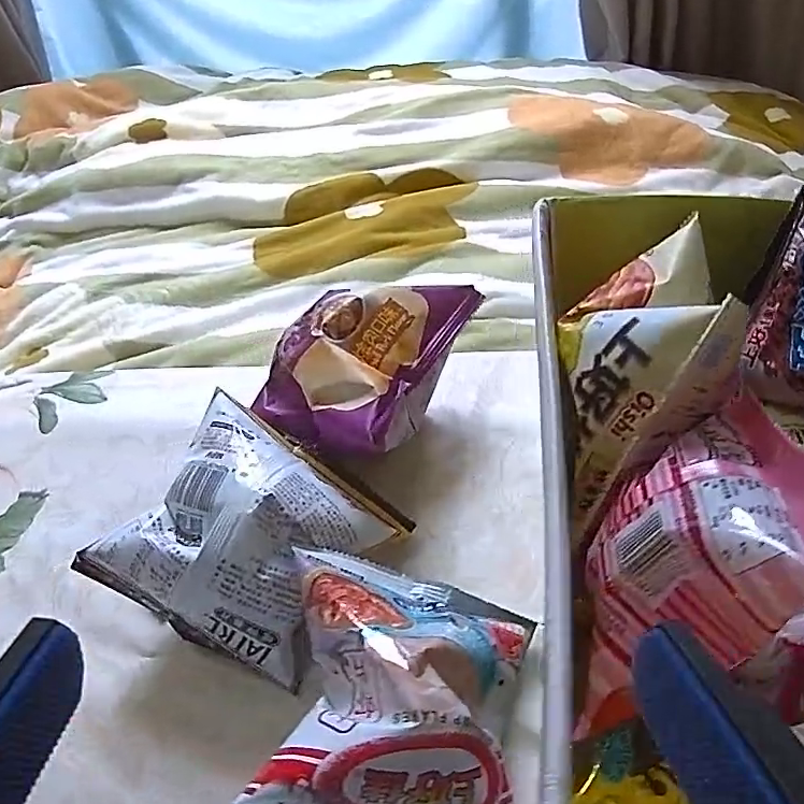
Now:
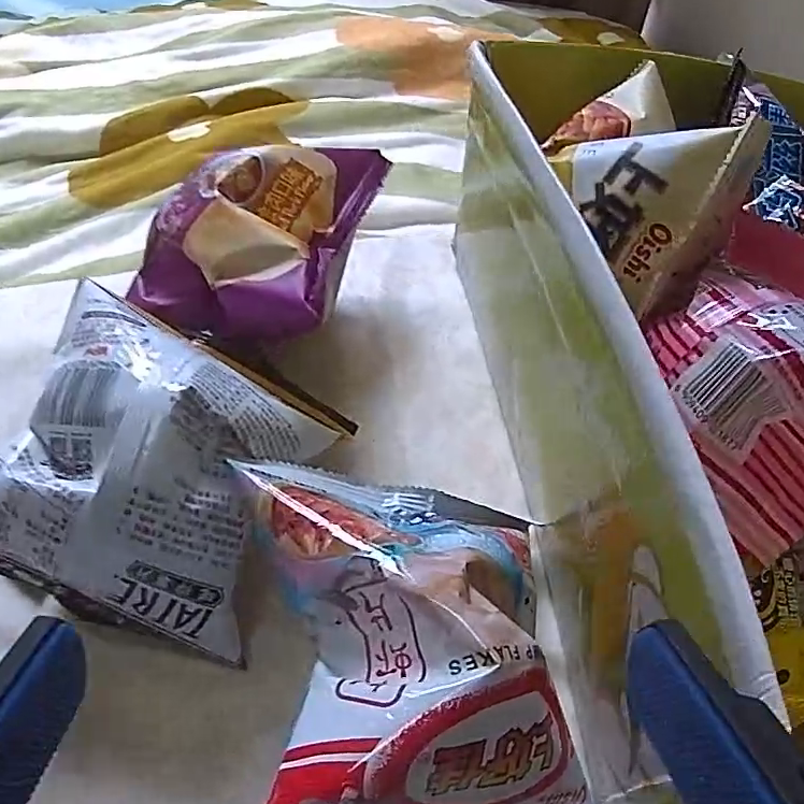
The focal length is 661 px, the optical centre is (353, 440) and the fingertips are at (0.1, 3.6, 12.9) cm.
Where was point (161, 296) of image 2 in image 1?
[279, 406]
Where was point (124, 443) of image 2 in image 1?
[219, 527]
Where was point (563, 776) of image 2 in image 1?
out of view
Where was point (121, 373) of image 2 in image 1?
[228, 476]
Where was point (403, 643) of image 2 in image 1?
[372, 694]
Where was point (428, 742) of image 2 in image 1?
[361, 762]
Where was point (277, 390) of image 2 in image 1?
[353, 493]
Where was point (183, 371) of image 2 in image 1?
[273, 477]
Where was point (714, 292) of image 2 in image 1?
[673, 459]
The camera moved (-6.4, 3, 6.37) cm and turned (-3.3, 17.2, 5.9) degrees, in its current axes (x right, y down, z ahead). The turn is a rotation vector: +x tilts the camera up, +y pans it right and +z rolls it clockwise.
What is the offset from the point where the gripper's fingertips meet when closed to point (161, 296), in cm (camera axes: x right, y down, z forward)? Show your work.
Match in image 1: (279, 406)
Lens distortion: too large to triangulate
Estimated depth ≈ 24.6 cm
Right of the camera ≈ -7.5 cm
Down from the camera ≈ -5.6 cm
From the fingertips = (right, down, depth) - fingertips = (-7.5, -5.6, 24.6) - (0.1, 3.6, 12.9) = (-7.6, -9.2, 11.7) cm
Between the fingers? no
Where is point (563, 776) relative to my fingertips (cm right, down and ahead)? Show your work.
Match in image 1: out of view, so can't triangulate
Estimated depth ≈ 16.4 cm
Right of the camera ≈ 6.0 cm
Down from the camera ≈ 9.6 cm
From the fingertips = (right, down, depth) - fingertips = (6.0, 9.6, 16.4) - (0.1, 3.6, 12.9) = (5.9, 6.0, 3.5) cm
Between the fingers? no
